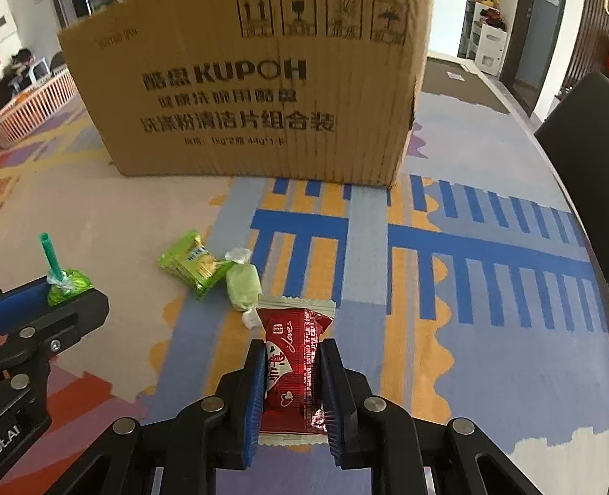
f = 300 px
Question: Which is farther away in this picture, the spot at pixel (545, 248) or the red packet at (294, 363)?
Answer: The spot at pixel (545, 248) is the farther one.

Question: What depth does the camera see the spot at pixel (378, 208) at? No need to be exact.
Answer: Looks like 20 cm.

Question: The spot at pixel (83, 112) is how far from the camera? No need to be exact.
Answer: About 36 cm.

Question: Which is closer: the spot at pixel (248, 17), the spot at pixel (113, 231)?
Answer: The spot at pixel (248, 17), I think.

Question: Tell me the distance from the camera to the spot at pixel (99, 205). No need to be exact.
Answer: It's 21 cm away.

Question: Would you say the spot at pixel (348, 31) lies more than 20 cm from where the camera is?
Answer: No

